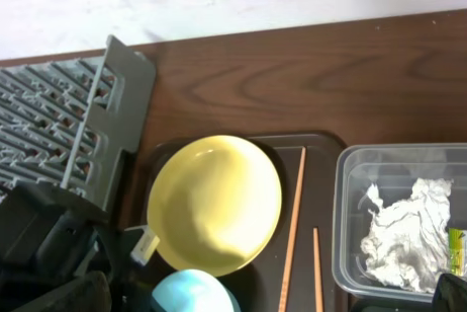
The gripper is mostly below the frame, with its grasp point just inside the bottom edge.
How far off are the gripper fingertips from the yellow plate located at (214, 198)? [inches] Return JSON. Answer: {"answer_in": 13.8}
